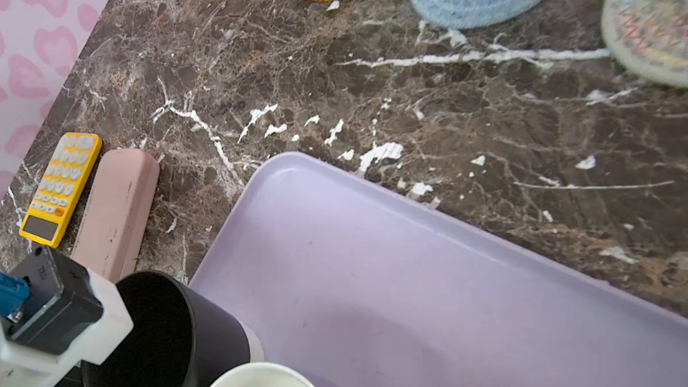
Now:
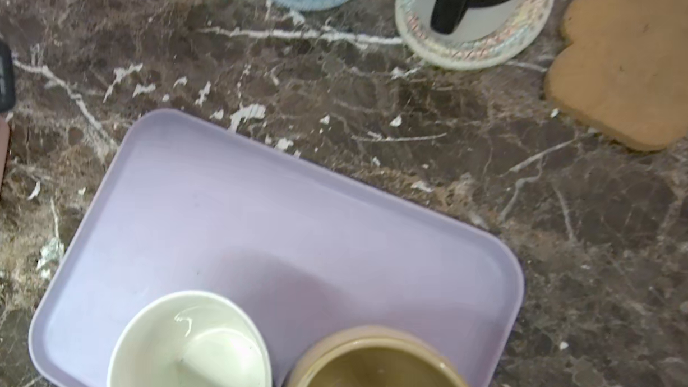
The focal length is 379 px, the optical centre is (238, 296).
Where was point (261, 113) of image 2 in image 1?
[397, 152]
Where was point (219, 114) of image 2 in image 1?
[348, 155]
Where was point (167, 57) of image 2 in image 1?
[302, 95]
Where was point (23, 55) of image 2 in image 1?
[178, 101]
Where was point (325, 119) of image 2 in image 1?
[479, 160]
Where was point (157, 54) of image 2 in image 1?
[292, 93]
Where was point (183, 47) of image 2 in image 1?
[319, 83]
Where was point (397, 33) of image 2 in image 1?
[602, 44]
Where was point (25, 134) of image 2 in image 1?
[171, 173]
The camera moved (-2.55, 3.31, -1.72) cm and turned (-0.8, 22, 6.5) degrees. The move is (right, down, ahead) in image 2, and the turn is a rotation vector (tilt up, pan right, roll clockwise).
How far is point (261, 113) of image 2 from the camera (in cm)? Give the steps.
Match in image 1: (397, 152)
Lens distortion: small, but non-square pixels can throw off triangulation
Estimated depth ≈ 30.6 cm
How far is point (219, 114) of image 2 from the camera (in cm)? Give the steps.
Match in image 1: (348, 155)
Lens distortion: small, but non-square pixels can throw off triangulation
Estimated depth ≈ 31.3 cm
